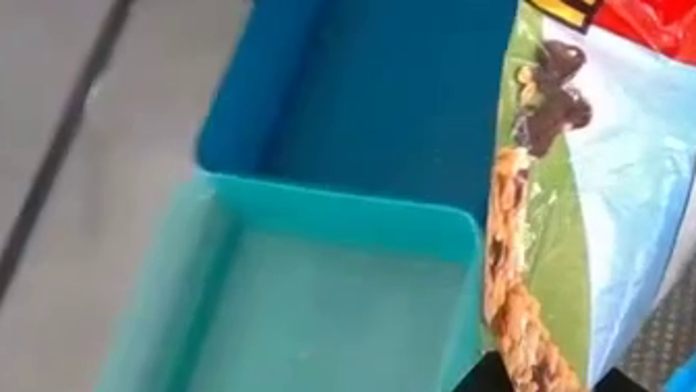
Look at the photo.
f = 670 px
Input: The granola bar at (649,133) and the spot at (336,241): which one is nearer to the camera?
Output: The granola bar at (649,133)
Input: In three-dimensional space, how far apart are the granola bar at (649,133) and the spot at (591,135)?
Output: Approx. 0.3 in
Input: Which is closer to the camera if you compare the spot at (274,326) and the spot at (218,36)?
Output: The spot at (274,326)
Input: So how far away from us is the spot at (622,30) in this picture?
Output: Approx. 3.5 in
Input: Now determine: the spot at (264,341) or the spot at (591,135), which is farther from the camera?
Output: The spot at (264,341)
Input: From where this photo was taken, how far away is the spot at (433,332)?
Output: Approx. 14.5 in
